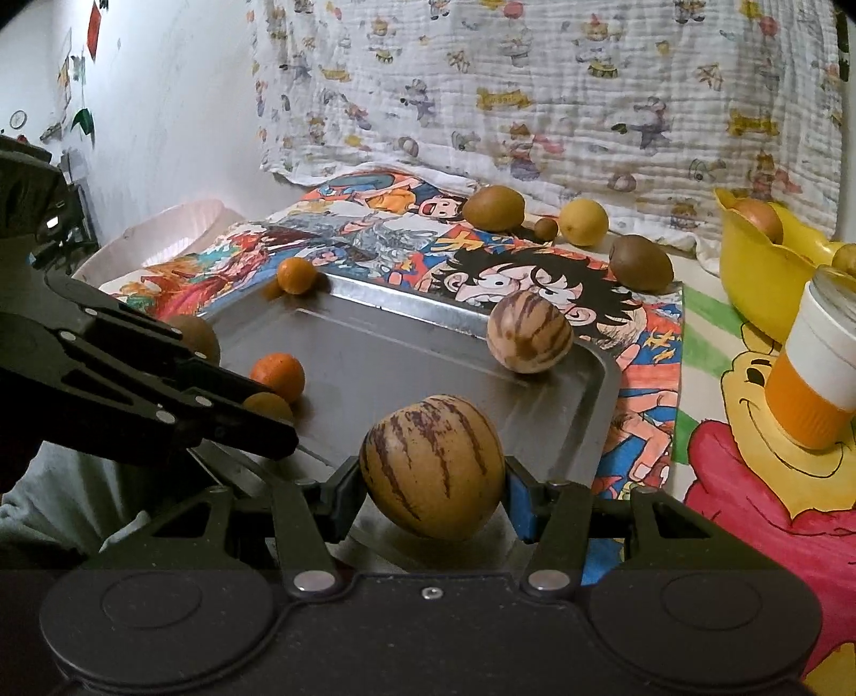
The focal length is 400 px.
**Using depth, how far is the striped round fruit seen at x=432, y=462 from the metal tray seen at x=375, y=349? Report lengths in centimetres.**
17.1 centimeters

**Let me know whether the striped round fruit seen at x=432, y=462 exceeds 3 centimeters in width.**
yes

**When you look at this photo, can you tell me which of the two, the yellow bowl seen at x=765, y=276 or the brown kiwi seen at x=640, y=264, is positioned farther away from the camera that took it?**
the brown kiwi

